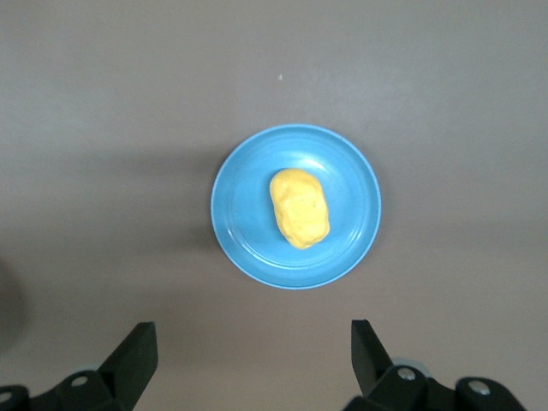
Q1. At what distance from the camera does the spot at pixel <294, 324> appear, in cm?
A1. 43.4

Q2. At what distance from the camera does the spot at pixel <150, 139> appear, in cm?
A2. 39.2

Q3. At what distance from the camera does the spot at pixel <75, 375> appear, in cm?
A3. 10.6

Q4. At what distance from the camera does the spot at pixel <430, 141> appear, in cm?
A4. 37.6

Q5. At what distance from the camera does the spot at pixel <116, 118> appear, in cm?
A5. 38.8

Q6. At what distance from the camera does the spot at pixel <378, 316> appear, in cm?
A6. 42.5

